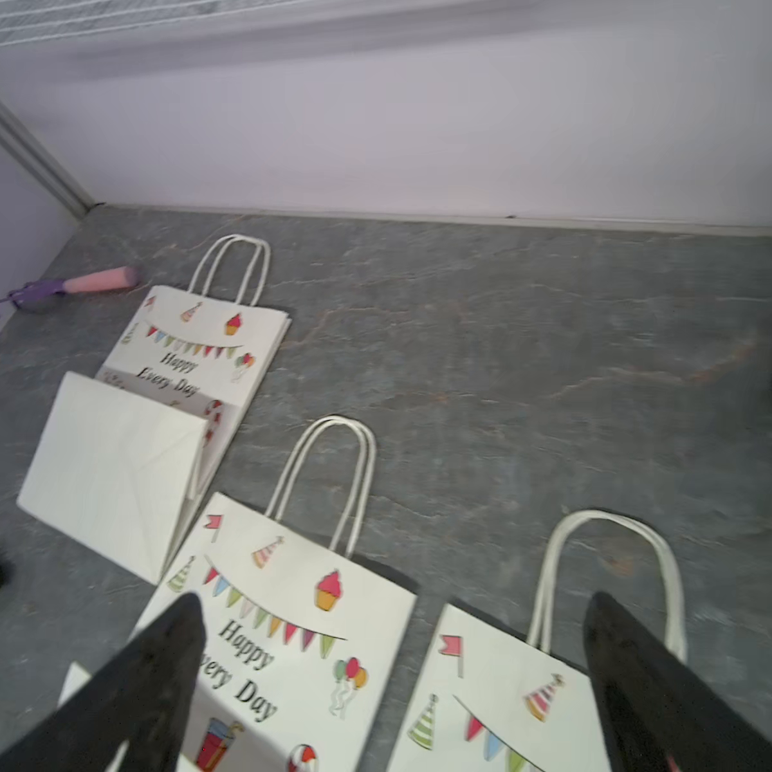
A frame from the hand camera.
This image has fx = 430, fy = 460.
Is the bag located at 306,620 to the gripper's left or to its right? left
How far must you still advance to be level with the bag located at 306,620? ~161 mm
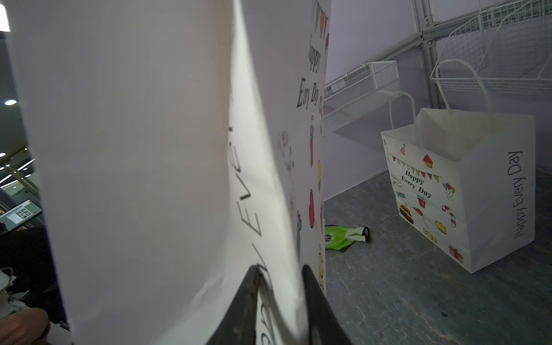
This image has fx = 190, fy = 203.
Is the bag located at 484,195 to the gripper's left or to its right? right
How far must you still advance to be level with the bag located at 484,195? ~224 mm
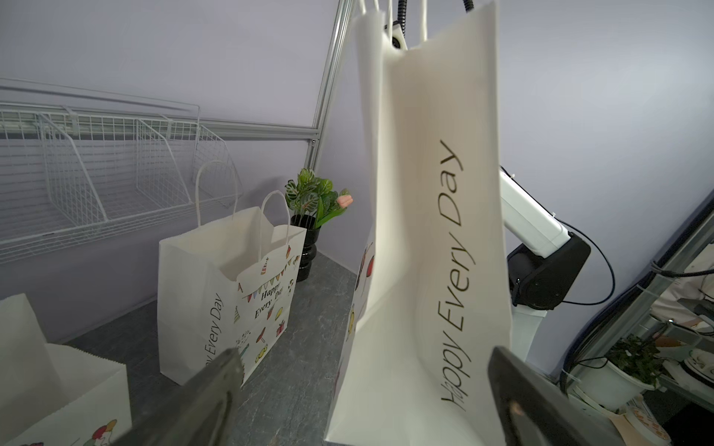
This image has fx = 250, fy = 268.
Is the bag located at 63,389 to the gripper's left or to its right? left
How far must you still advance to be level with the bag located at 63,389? ~72 mm
